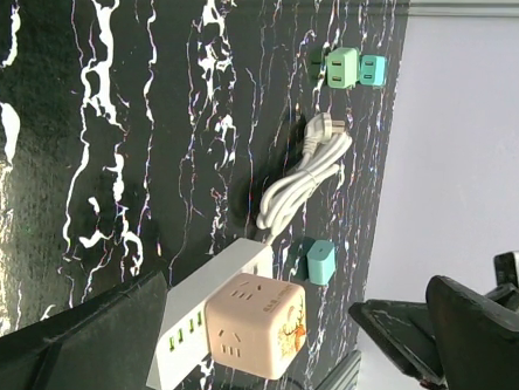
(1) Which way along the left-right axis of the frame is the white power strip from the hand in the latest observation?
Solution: Left
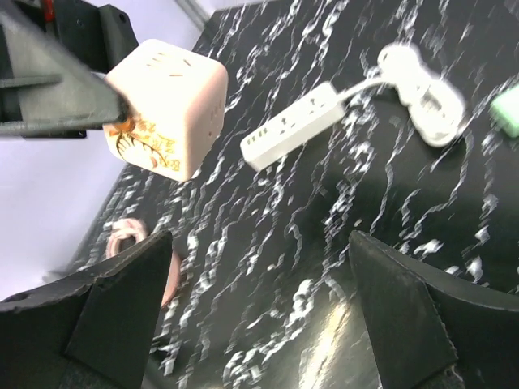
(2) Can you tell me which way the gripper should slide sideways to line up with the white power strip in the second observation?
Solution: Right
